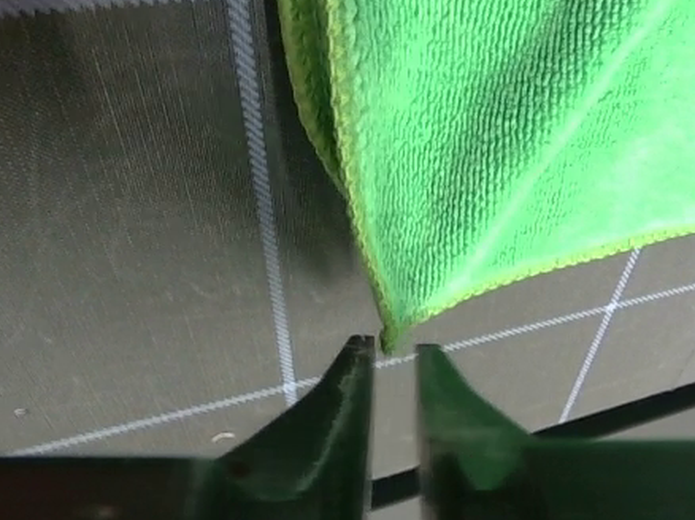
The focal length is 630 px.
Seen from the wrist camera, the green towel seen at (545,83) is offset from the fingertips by 3.0 centimeters right.
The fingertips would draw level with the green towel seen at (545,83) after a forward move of 2.4 centimeters.
